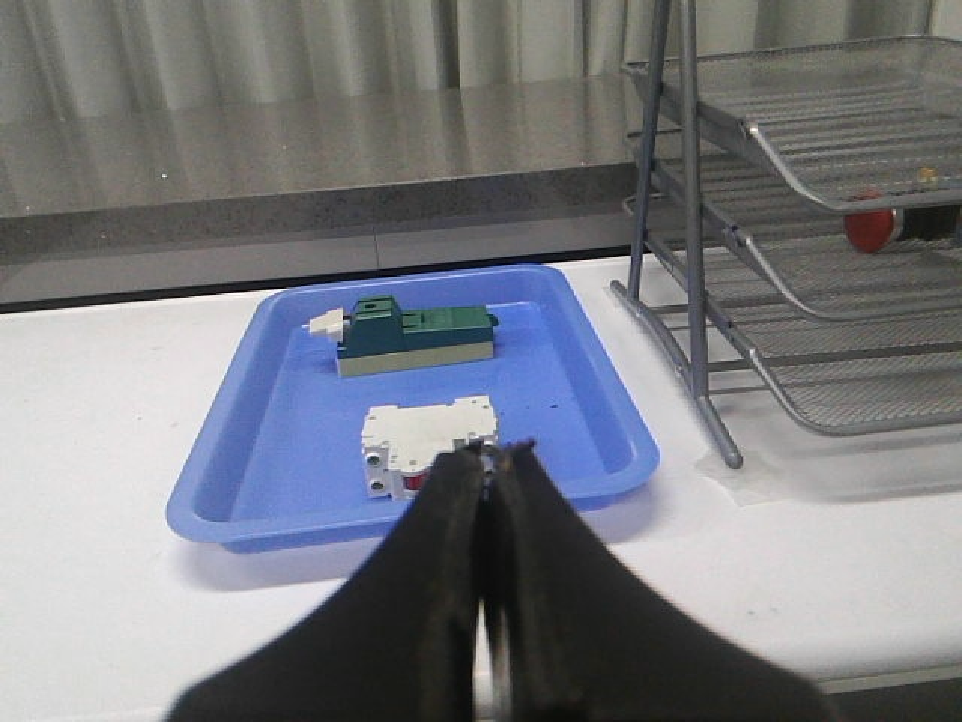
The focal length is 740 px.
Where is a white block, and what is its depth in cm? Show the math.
Position in the image: (424, 441)
Edges: (364, 455), (493, 442)
Size in the image = √((493 - 364)² + (455 - 442)²) = 130 px
Real size ≈ 7.2 cm
Distance = focal length · real size / size in the image = 740 · 7.2 / 130 = 41.0 cm
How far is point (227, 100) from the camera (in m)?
1.199
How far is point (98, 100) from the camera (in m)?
1.173
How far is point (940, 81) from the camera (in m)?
0.590
